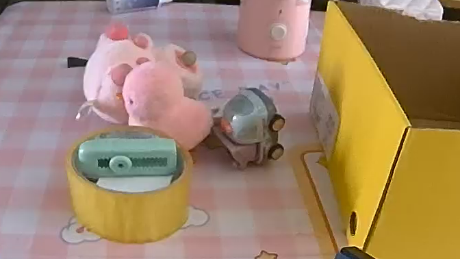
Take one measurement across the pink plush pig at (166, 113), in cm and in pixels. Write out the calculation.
Actual span ≈ 8.2 cm
Edge pixels: (128, 65), (193, 147)
Span in pixels = √((193 − 128)² + (147 − 65)²) = 105 px
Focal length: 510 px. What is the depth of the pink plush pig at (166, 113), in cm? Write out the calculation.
Depth = focal length × actual span ÷ span in pixels = 510 × 8.2 ÷ 105 = 39.8 cm
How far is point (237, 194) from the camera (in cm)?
39.5
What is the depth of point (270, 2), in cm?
56.2
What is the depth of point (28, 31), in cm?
65.7
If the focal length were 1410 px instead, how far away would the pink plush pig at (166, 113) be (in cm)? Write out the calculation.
Depth = focal length × actual span ÷ span in pixels = 1410 × 8.2 ÷ 105 = 110.1 cm
